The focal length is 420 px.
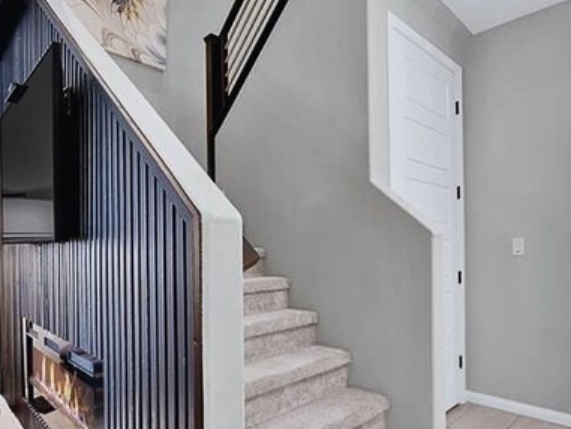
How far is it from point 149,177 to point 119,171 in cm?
25

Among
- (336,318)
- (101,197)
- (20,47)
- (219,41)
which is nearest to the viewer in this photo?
(101,197)

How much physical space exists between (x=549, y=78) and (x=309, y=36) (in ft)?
5.22

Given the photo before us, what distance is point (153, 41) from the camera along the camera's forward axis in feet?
12.6

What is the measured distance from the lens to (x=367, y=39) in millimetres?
2215

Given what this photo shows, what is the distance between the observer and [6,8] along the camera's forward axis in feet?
8.82

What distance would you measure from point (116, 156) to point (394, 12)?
192 centimetres

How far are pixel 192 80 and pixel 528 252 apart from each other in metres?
3.04

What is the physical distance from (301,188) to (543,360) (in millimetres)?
1946

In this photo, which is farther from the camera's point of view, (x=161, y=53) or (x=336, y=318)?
(x=161, y=53)

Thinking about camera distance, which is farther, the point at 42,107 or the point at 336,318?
the point at 336,318

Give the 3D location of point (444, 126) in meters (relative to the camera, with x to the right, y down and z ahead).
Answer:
(1.14, -0.62, 2.91)

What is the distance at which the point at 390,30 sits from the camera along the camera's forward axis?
2499mm

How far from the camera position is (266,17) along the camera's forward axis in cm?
299

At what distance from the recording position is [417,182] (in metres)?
2.63

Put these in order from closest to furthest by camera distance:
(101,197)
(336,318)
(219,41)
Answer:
(101,197) < (336,318) < (219,41)

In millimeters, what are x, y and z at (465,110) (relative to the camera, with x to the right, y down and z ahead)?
(1355, -775, 3037)

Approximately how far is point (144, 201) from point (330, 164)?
1.35 m

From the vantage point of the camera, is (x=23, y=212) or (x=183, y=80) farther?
(x=183, y=80)

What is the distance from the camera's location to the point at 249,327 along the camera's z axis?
2.07 metres

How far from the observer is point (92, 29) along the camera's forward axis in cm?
343

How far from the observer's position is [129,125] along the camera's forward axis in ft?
4.28

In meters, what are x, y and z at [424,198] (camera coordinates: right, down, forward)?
(0.93, -0.10, 2.68)
